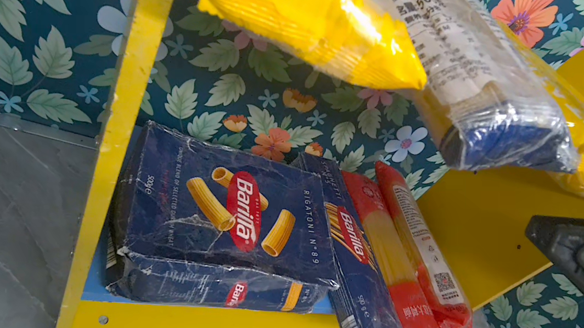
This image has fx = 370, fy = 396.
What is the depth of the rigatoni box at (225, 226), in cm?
35.4
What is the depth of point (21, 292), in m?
0.398
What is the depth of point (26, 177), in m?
0.473
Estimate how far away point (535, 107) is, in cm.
15.5
